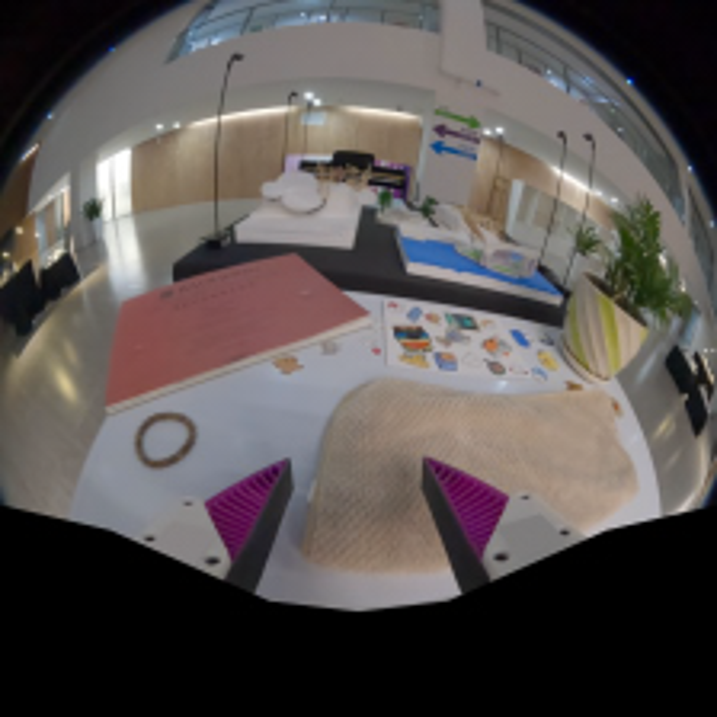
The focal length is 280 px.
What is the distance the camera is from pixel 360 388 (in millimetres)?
300

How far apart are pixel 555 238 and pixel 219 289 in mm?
6629

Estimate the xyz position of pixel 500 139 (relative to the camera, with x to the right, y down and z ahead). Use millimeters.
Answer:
(2739, -4209, 3540)

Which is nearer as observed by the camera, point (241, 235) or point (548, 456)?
point (548, 456)

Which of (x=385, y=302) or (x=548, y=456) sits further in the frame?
(x=385, y=302)

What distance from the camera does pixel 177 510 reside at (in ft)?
0.263

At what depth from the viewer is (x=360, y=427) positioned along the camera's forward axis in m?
0.262

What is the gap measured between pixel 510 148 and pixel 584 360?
237.24 inches

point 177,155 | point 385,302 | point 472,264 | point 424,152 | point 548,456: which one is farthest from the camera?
point 177,155

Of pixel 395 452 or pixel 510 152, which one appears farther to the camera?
pixel 510 152

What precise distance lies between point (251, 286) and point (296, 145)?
5324 mm

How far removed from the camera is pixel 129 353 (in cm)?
28.2

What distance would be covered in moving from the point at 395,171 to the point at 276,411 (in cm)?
372.6

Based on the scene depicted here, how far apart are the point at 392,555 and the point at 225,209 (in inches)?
212.53

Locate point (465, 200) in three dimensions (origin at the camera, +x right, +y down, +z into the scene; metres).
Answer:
(1.328, -1.958, 2.904)

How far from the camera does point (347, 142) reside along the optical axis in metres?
4.019

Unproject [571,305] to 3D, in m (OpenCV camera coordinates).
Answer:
(0.365, -0.089, 0.371)

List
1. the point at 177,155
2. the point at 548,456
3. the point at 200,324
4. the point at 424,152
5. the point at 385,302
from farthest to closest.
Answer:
the point at 177,155
the point at 424,152
the point at 385,302
the point at 200,324
the point at 548,456

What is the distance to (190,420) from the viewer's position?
24.1 cm

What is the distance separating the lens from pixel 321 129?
3811 millimetres

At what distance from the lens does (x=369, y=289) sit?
59.2 cm

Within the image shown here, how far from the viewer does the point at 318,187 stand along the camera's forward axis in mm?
736

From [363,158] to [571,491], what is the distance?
384.8 centimetres
